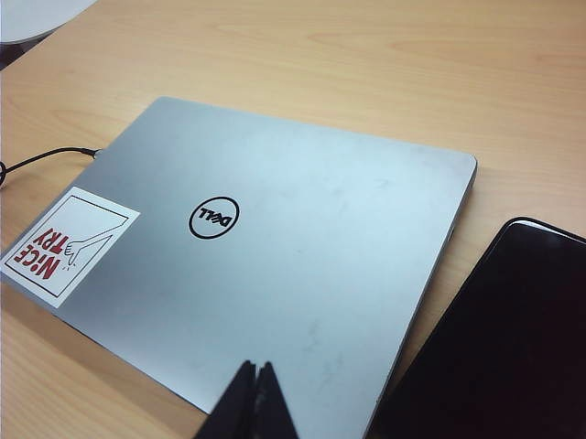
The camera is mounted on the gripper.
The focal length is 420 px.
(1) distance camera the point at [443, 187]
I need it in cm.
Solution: about 28.4 cm
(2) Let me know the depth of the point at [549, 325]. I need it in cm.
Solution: about 22.2 cm
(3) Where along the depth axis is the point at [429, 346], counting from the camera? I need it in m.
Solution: about 0.229 m
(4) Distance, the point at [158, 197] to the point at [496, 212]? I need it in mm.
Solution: about 257 mm
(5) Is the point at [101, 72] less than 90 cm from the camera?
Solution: yes
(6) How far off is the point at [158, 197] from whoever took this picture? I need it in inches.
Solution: about 13.5 in
